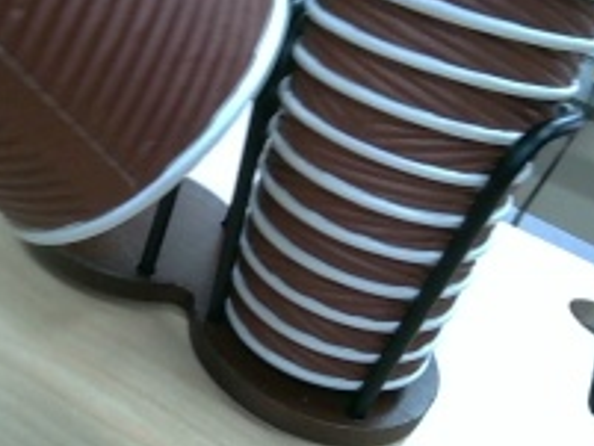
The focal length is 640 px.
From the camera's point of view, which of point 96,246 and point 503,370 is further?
point 503,370

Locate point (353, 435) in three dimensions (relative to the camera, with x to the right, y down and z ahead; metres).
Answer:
(0.019, 0.076, 0.229)

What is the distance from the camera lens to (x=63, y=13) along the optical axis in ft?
0.345

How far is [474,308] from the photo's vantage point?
0.358 metres

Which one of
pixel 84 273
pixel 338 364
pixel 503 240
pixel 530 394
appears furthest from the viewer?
pixel 503 240

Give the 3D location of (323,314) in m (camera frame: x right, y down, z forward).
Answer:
(0.008, 0.031, 0.217)

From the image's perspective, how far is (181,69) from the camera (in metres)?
0.119

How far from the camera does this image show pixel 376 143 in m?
0.191

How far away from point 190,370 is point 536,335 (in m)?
0.206

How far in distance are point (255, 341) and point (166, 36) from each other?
0.141 meters

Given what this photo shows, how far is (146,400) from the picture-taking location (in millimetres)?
219

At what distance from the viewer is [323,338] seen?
0.730ft

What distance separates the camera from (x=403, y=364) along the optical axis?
0.236m

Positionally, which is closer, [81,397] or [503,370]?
[81,397]

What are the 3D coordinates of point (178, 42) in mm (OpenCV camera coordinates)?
(-22, -33, 117)

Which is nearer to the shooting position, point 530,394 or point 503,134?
point 503,134

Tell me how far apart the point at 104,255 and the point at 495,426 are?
0.179m

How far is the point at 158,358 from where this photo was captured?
0.238 meters

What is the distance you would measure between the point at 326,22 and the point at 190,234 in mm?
136

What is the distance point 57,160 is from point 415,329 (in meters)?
0.135

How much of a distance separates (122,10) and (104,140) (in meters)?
0.024

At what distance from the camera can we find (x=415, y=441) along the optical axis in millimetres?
250

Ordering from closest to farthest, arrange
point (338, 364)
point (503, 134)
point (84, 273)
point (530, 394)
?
point (503, 134) < point (338, 364) < point (84, 273) < point (530, 394)
